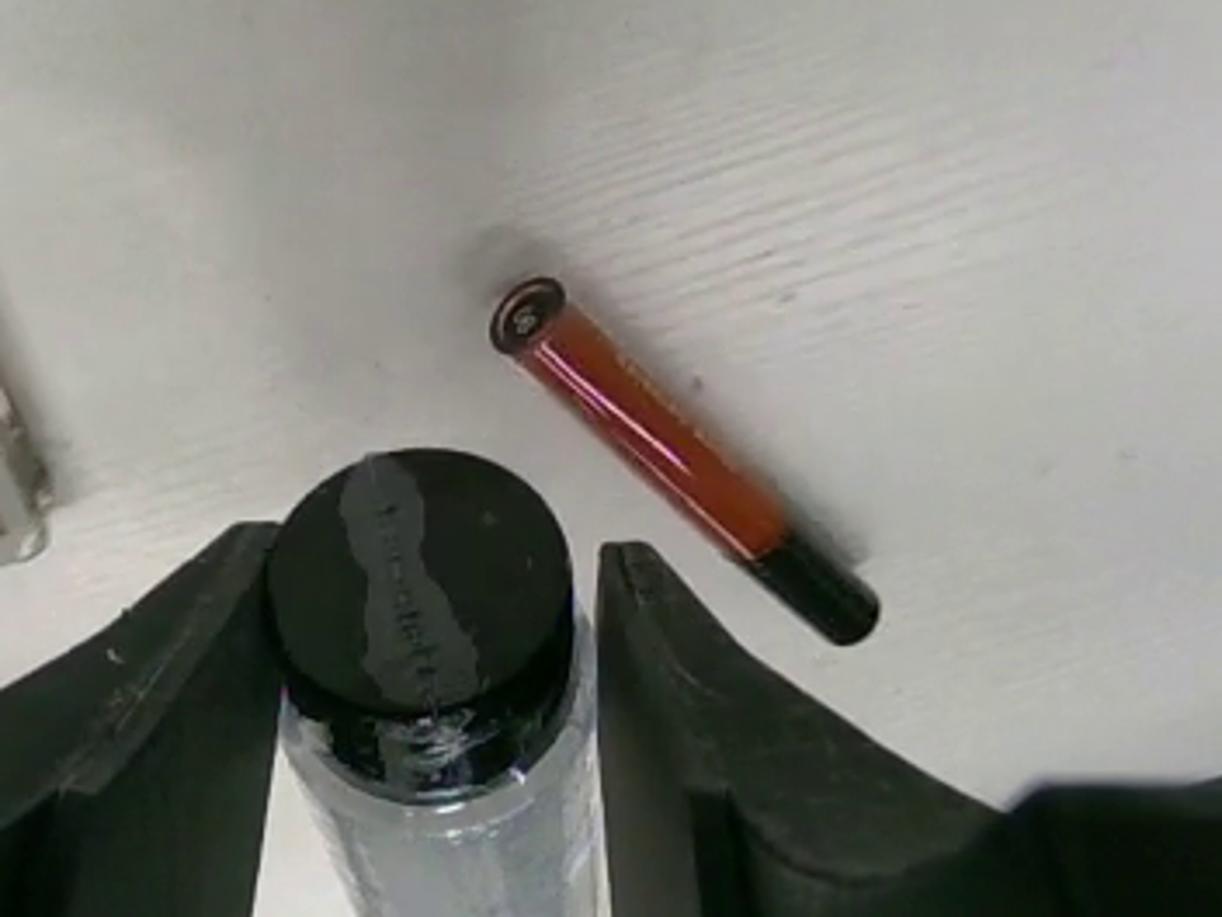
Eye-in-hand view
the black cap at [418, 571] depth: 13.1 centimeters.
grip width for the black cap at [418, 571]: 2.8 centimeters.
